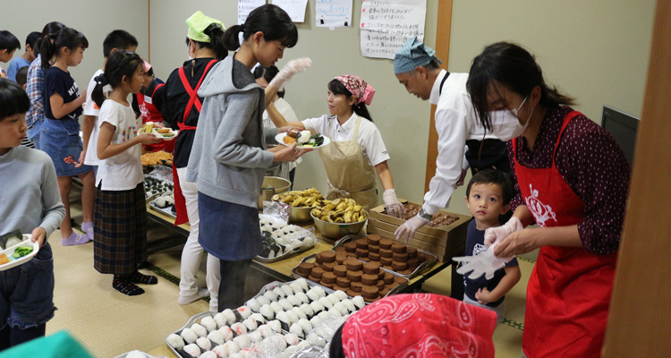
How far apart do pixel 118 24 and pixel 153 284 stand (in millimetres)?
4658

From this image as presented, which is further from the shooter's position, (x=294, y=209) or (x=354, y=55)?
(x=354, y=55)

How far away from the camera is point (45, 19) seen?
5.71 metres

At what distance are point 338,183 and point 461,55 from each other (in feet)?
4.94

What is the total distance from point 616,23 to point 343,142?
77.1 inches

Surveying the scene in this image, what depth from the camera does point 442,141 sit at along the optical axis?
212cm

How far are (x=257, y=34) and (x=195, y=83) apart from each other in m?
0.81

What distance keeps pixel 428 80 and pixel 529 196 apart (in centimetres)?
111

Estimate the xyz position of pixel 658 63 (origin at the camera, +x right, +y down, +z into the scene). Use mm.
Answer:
(285, -102, 392)

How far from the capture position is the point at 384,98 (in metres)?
4.13

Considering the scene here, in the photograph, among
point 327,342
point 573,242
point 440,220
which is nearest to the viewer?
point 573,242

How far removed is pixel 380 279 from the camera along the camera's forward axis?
6.85 feet

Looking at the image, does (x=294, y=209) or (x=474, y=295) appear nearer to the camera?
(x=474, y=295)

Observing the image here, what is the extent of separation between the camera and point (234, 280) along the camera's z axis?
2.06 metres

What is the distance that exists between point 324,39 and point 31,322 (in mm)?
3541

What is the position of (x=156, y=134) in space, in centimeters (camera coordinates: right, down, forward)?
(-118, -29, 293)

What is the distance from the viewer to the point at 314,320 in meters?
1.77

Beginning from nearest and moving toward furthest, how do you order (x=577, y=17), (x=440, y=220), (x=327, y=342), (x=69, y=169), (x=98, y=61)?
1. (x=327, y=342)
2. (x=440, y=220)
3. (x=577, y=17)
4. (x=69, y=169)
5. (x=98, y=61)

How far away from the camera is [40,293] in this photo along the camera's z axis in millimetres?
1757

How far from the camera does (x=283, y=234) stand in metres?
2.53

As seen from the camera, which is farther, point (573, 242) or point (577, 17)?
point (577, 17)

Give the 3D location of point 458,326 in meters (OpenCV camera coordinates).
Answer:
(0.25, 0.30, 0.92)

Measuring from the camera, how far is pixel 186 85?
246cm
